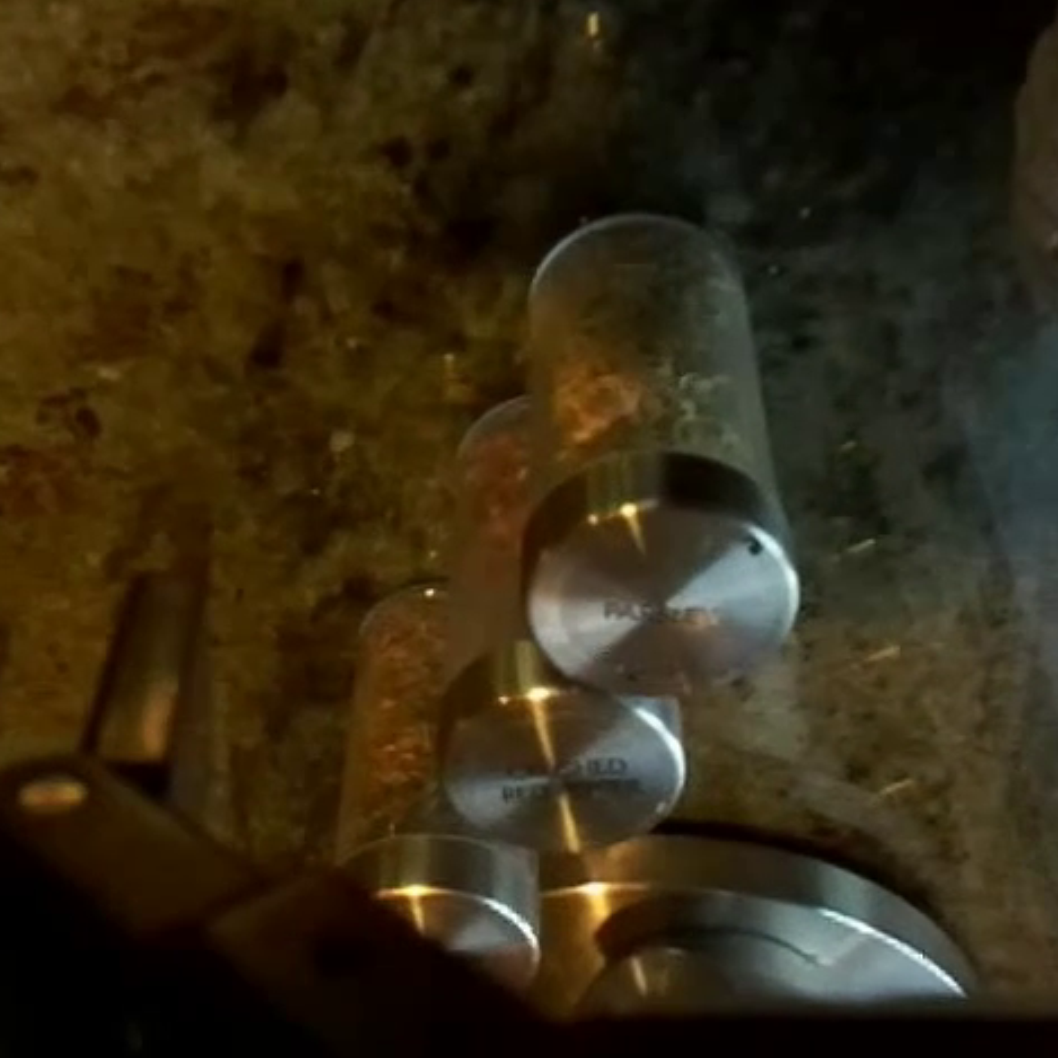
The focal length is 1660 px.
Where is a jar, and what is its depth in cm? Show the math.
Position in the image: (657, 560)
Endpoints: (536, 476), (765, 433)
Span in the image = √((765 - 536)² + (476 - 433)²) = 233 px
Actual span ≈ 3.9 cm
Distance from the camera = focal length · actual span / span in the image = 1660 · 3.9 / 233 = 27.8 cm
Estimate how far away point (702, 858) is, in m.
0.435
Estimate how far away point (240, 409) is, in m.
0.368
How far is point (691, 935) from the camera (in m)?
0.427
